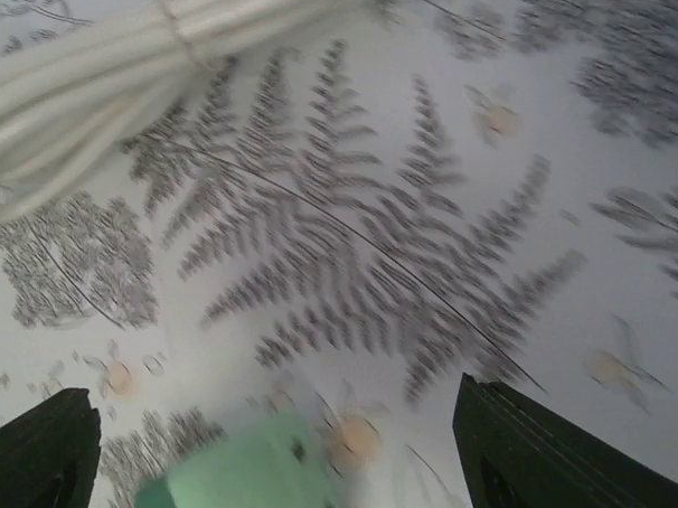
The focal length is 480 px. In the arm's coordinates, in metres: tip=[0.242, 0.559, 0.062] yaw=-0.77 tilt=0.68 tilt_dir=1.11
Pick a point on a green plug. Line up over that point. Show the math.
Green plug: at (242, 480)
Where the gripper would land: (327, 390)
Error right in the image ≈ -0.017 m
Error up in the image ≈ -0.020 m
Image right, in the arm's axes = (cos(yaw), sin(yaw)) = (cos(-0.77), sin(-0.77)) = (0.718, -0.696)
Image up, in the arm's axes = (-sin(yaw), cos(yaw)) = (0.696, 0.718)
Move = error right × image right + error up × image up = -0.017 × (0.718, -0.696) + (-0.020) × (0.696, 0.718) = (-0.026, -0.003) m
New position = tip + move = (0.242, 0.559) + (-0.026, -0.003) = (0.216, 0.556) m
Distance to move = √((-0.026)² + (-0.003)²) = 0.026 m
Already lined up (within 0.02 m)? 0.026 ≥ 0.02, so no
